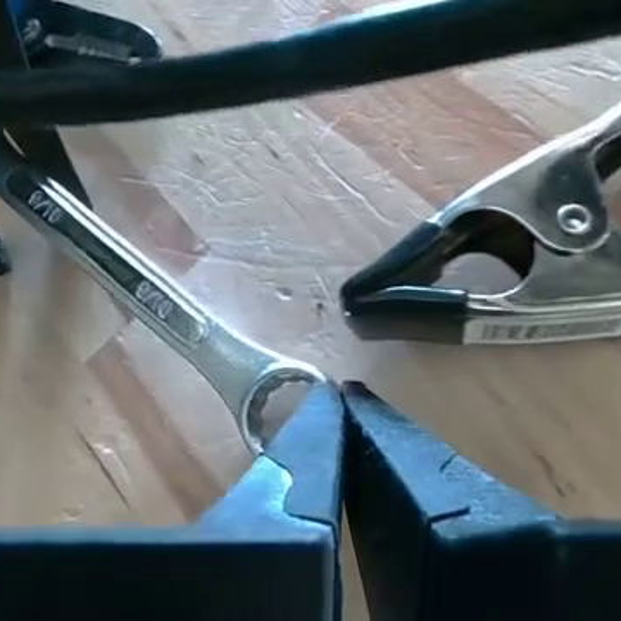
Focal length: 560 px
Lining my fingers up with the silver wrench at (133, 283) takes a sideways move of 5 cm left.
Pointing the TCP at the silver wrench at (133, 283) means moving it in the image up.
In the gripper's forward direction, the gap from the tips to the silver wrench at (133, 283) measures 3 cm.
